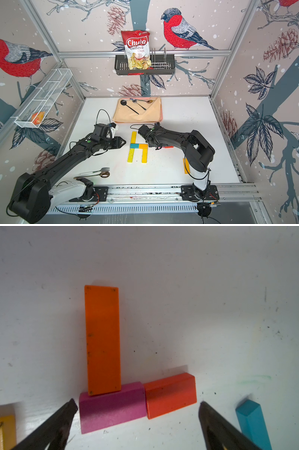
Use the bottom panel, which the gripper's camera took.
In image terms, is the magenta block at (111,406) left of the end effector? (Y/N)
Y

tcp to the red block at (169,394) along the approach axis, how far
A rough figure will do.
Estimated 3 cm.

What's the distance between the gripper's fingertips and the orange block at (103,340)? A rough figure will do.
Roughly 6 cm.

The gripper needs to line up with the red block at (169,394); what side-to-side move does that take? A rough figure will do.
Roughly 4 cm right.

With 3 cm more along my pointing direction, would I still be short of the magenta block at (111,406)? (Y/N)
N

